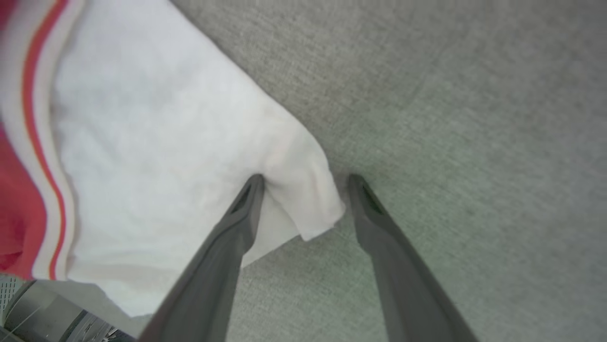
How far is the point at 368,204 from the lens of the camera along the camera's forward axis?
0.08 m

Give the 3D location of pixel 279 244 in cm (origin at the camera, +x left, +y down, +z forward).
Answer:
(1.0, 3.4, 10.4)

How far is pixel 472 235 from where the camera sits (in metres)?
0.09

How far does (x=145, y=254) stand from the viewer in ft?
0.37

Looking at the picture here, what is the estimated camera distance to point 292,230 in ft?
0.33

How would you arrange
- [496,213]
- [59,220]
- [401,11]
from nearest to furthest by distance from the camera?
[401,11]
[496,213]
[59,220]

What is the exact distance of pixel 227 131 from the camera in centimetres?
8.3

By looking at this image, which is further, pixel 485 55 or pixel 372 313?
pixel 372 313

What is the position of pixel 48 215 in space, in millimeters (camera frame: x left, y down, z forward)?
(127, 24, 109)

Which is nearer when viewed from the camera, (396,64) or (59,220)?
(396,64)

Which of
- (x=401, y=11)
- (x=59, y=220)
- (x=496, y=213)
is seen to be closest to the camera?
(x=401, y=11)

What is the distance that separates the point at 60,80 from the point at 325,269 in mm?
133

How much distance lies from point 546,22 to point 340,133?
7.0 centimetres

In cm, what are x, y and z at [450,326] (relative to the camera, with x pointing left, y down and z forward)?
(-3.4, 3.6, 5.1)

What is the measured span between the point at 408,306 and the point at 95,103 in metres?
0.13

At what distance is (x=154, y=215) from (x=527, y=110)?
0.492ft

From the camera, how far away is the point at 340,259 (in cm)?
10.3

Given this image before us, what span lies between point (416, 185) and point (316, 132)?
0.04m

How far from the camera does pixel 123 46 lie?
0.251ft

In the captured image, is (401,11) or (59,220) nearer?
(401,11)

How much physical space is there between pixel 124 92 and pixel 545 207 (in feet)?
0.54

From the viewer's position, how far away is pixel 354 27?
0.230 ft

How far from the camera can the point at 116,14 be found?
0.234ft
